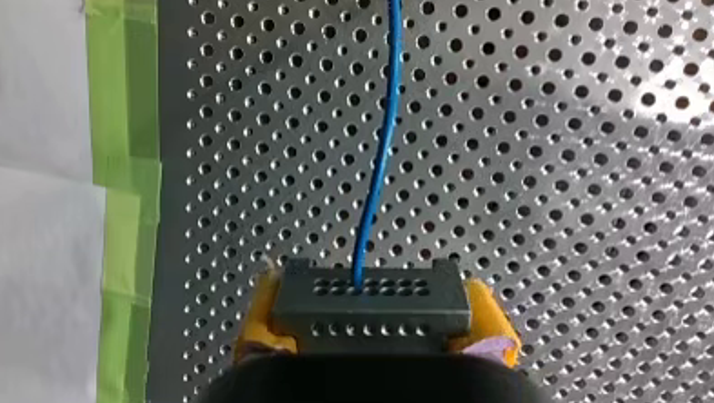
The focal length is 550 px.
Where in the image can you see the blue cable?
(382, 147)

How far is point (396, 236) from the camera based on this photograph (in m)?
0.378

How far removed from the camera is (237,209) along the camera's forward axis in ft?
1.281

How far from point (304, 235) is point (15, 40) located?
239 millimetres

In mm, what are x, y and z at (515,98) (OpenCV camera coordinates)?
(100, -65, 346)

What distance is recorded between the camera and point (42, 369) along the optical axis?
1.496ft

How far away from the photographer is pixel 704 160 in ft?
1.113

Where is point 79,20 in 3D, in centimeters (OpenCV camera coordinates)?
(-18.6, -12.1, 37.3)

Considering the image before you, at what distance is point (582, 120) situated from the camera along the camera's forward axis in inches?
13.53

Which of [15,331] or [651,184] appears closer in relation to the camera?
[651,184]

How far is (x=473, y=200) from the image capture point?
0.365 m

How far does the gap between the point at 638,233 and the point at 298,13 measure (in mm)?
261

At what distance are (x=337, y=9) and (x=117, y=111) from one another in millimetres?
168

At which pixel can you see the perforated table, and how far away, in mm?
(565, 166), 351 mm

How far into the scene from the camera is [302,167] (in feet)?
1.243

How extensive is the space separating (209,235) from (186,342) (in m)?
0.092

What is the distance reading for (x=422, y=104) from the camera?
355 millimetres

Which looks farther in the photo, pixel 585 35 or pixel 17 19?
pixel 17 19

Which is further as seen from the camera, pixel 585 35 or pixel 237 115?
pixel 237 115
